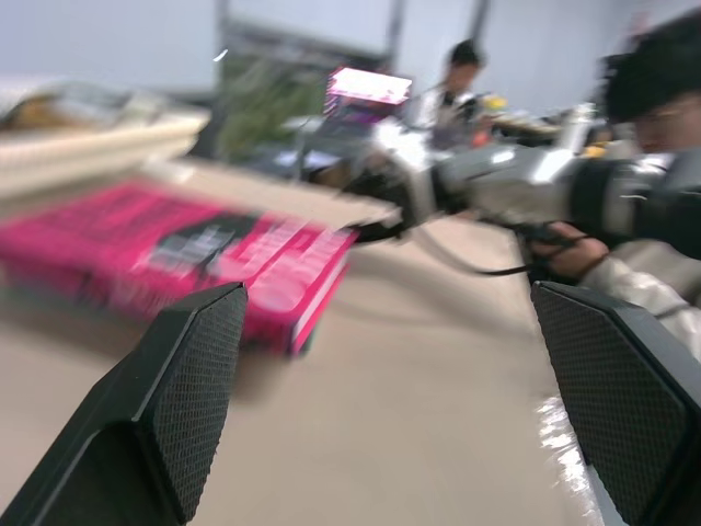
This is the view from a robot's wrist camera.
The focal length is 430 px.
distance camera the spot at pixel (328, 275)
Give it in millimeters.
316 millimeters
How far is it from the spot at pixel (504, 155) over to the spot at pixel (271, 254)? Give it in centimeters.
22.8 centimeters
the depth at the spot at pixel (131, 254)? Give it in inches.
11.6 inches
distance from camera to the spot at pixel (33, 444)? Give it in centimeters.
22.0 centimeters
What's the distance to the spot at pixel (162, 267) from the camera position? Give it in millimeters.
287 millimeters
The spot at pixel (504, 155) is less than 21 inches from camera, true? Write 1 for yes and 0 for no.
1
